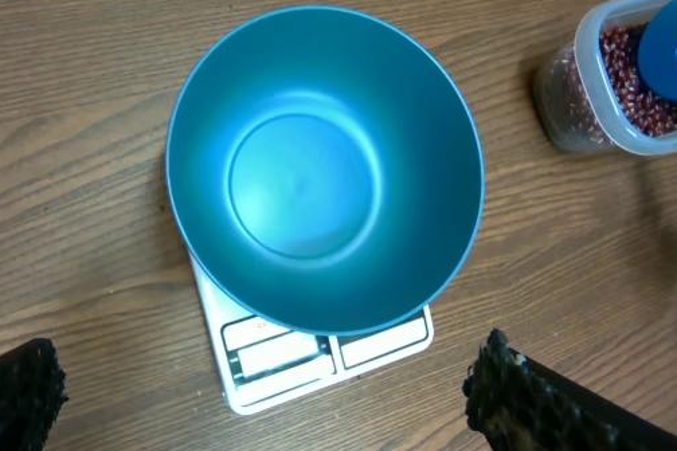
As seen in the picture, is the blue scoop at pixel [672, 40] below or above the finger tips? above
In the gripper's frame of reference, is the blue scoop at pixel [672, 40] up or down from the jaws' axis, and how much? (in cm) 4.5 centimetres up
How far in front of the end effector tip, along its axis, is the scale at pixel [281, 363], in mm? 139 millimetres
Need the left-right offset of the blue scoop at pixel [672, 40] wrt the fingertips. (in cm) 28.2 centimetres right
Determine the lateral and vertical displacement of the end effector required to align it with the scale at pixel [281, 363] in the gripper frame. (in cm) 0.4 centimetres right, then 14.1 centimetres down
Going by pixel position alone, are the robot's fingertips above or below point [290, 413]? above
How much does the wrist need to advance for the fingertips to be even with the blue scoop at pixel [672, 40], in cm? 25.9 centimetres
